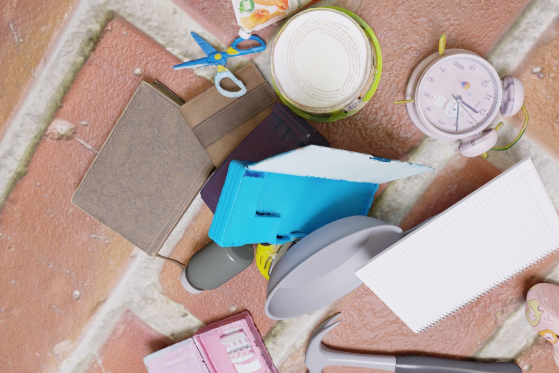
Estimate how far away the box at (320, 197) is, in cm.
55.2
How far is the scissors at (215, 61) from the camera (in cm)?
62.0
